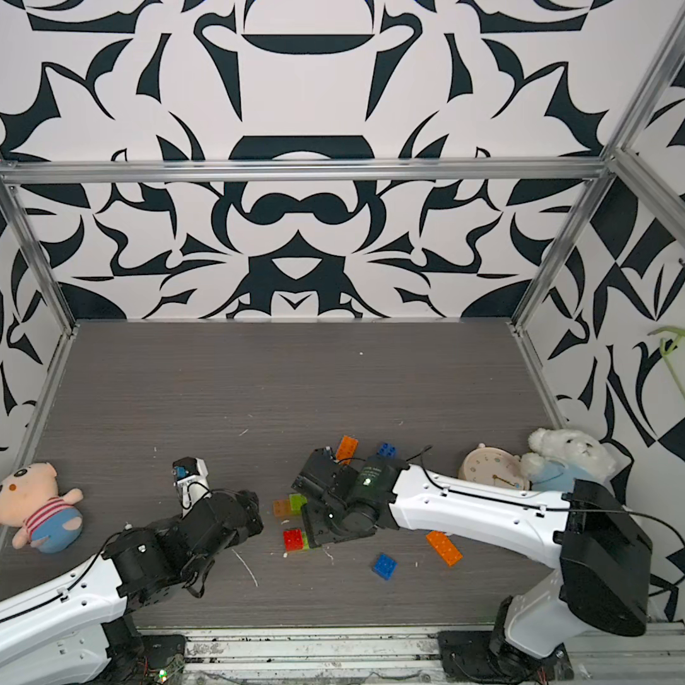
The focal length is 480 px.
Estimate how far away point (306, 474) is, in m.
0.65
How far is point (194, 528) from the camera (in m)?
0.58
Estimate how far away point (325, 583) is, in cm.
83.5
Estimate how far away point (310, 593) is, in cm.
82.0
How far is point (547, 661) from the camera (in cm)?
74.9
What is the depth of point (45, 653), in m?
0.57
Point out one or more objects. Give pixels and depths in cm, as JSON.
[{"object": "pink pig plush toy", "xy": [50, 519], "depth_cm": 82.7}, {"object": "blue lego brick", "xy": [385, 567], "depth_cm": 82.9}]
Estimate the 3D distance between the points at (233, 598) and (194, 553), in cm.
29.4
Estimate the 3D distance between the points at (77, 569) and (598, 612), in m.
0.53
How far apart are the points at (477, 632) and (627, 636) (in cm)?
36.5
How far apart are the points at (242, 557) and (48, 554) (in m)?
0.34
